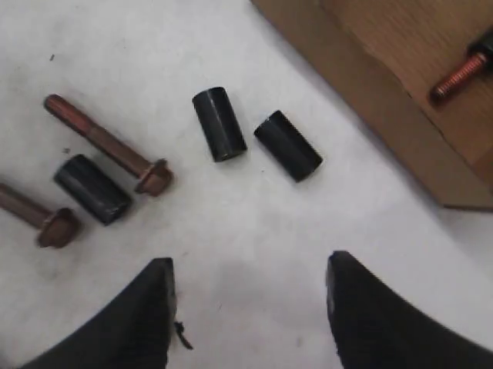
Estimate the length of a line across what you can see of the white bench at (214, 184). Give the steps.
Physical size ≈ 21.9 cm
Endpoints: (8, 184), (414, 184)
Apparent size = 414 − 8 = 406 px
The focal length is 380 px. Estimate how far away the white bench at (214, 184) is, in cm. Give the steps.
Depth = focal length × physical size / apparent size = 380 × 21.9 / 406 = 20.5 cm
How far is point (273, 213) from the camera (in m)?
0.203
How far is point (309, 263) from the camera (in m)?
0.199
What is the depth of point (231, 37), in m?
0.216
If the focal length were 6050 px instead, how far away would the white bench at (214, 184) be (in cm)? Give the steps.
Depth = focal length × physical size / apparent size = 6050 × 21.9 / 406 = 326.3 cm
